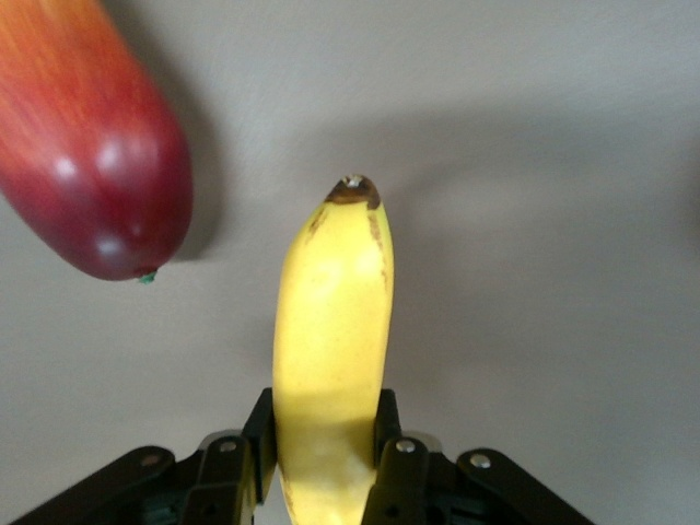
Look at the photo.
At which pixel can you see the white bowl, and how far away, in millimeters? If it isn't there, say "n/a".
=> n/a
Give a pixel on a red-and-yellow mango, and its distance along the optical axis in millimeters. If it isn't there, say "n/a".
=> [94, 153], 141 millimeters
depth from camera for the spot at pixel [268, 364]
In millimeters, please. No need to be exact.
=> 221 millimeters
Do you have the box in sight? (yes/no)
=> no
How distant is the spot at pixel [317, 193] from the banana at [331, 329] in millimeters? No need to be exact. If it isn't there, say "n/a".
=> 87 millimeters
